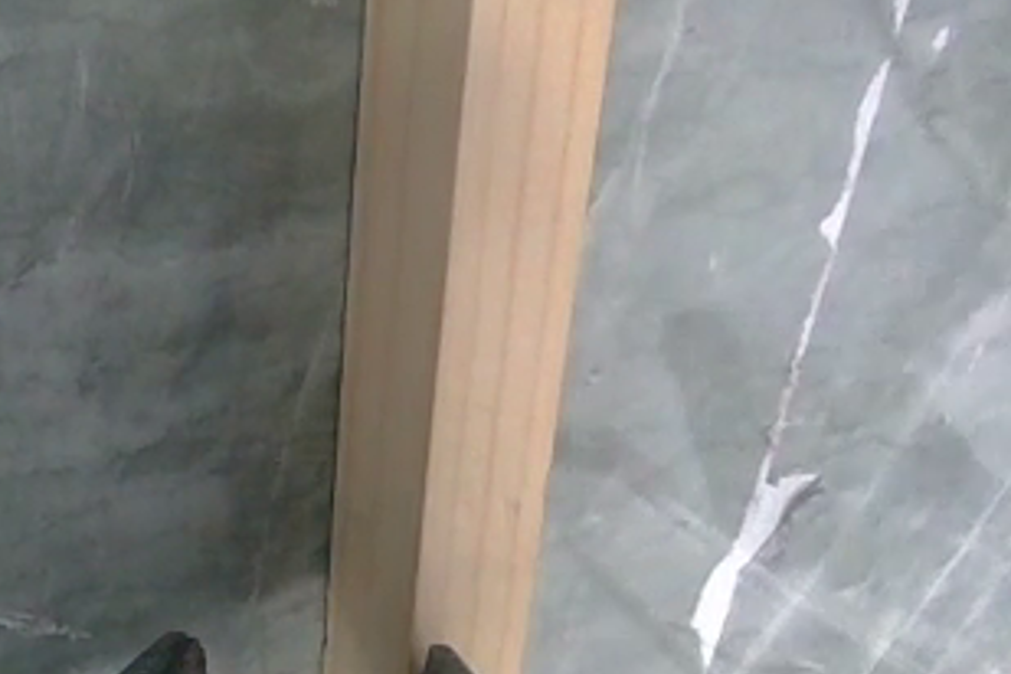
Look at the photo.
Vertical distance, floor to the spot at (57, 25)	0.0 centimeters
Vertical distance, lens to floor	12.5 centimeters
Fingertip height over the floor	1.6 centimeters
